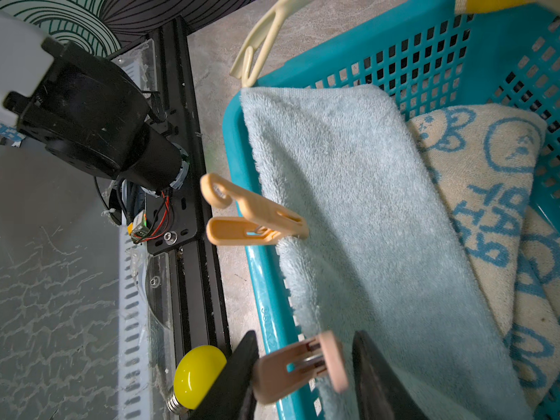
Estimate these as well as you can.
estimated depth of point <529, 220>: 16.5 cm.
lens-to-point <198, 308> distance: 26.5 cm.
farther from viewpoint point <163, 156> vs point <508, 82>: Point <163, 156>.
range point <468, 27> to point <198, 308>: 35.0 cm.
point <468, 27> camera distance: 17.7 cm.
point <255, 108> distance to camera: 16.8 cm.
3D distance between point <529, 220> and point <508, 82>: 11.8 cm.
